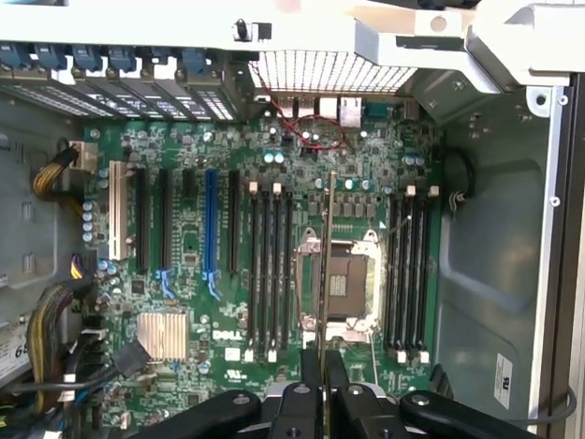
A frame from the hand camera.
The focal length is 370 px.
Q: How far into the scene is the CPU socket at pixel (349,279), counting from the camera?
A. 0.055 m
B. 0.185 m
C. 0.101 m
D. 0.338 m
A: D
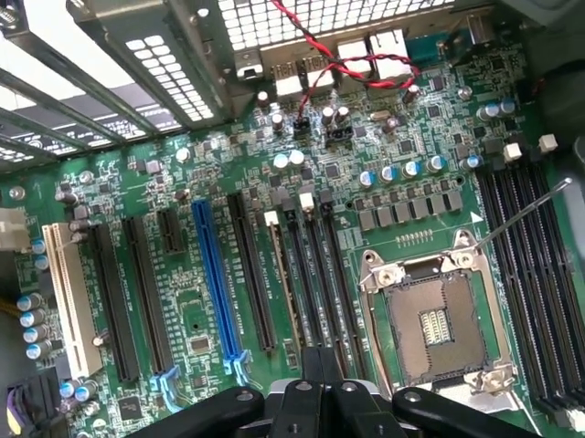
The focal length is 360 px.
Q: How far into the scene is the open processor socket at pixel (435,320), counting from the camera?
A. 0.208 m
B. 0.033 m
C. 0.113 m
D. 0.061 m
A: A
